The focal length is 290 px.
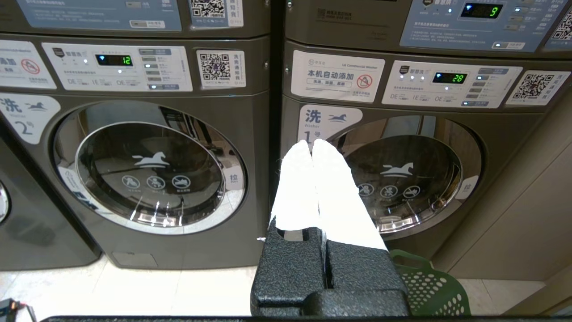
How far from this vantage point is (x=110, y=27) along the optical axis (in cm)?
55.0

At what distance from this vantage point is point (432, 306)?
3.578ft

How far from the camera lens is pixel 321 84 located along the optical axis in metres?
0.639

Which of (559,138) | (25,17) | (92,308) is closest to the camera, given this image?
(25,17)

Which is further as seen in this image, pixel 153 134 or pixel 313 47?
pixel 153 134

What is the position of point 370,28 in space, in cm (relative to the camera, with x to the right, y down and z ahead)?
(16.3, -24.8, 55.1)

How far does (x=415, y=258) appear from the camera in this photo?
96.9cm

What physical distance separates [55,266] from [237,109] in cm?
111.8

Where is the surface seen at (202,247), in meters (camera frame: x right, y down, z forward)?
(-0.316, 0.336, 1.118)

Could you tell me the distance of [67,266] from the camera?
120.6cm

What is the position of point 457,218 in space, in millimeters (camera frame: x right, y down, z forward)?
(601, 204, 998)

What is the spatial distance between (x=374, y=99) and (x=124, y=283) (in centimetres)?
119.7

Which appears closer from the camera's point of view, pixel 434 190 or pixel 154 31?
pixel 154 31

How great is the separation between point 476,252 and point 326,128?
91.7 cm

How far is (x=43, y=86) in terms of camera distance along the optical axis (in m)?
0.634

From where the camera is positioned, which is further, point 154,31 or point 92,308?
point 92,308

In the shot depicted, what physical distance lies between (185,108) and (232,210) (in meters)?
0.410

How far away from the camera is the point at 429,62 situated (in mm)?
591

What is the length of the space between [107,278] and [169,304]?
0.297 m

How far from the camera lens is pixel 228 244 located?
1120mm

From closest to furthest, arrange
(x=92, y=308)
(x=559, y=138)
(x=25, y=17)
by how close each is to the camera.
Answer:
1. (x=25, y=17)
2. (x=559, y=138)
3. (x=92, y=308)

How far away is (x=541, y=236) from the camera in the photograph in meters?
1.075

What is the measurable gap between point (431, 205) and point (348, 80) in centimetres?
57.3
